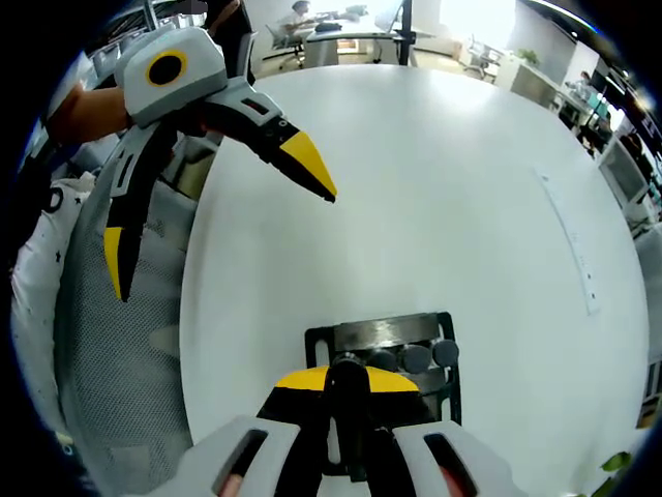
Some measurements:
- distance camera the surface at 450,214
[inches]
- 9.3 in
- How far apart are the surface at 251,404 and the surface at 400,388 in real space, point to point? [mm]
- 170 mm
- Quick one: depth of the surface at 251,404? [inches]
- 6.8 in
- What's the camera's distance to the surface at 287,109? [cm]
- 34.5 cm
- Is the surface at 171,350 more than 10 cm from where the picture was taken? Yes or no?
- yes
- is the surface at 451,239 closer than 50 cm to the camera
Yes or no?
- yes
